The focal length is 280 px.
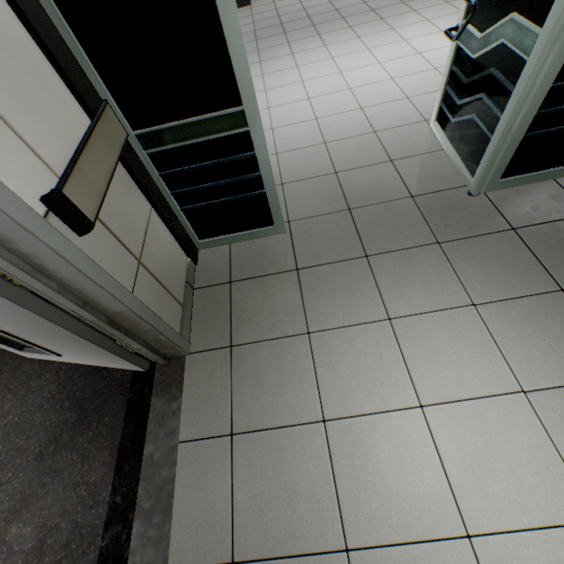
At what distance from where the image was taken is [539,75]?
1.53 m

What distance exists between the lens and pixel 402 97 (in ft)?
10.1

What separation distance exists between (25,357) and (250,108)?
7.47ft

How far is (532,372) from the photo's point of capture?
144 centimetres

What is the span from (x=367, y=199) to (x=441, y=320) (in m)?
1.14

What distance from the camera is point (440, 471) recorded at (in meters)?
1.29

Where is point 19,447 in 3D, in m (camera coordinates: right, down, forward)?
(-1.55, 0.98, 1.67)

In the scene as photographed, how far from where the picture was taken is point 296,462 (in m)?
1.40

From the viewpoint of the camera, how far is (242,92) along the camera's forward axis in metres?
1.41

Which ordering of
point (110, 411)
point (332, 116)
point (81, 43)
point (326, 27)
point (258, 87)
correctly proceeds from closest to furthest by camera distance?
point (81, 43)
point (110, 411)
point (332, 116)
point (258, 87)
point (326, 27)

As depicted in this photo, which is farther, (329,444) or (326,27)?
(326,27)

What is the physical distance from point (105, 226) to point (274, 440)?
1.33 meters

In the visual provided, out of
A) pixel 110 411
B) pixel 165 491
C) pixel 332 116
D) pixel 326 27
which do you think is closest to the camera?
pixel 165 491

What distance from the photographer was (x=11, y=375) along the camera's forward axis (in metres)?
1.95

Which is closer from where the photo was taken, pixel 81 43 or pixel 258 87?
pixel 81 43

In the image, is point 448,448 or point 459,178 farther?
point 459,178

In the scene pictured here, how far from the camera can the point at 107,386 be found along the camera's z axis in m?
1.79

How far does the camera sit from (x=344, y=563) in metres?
1.18

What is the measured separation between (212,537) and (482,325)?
69.3 inches

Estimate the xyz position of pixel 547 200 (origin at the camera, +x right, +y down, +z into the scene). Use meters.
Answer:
(1.90, -0.58, 2.01)

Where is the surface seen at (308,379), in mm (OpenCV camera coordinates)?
(153, 555, 1608)

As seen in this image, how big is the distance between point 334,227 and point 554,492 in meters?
1.82

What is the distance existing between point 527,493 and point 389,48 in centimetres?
486
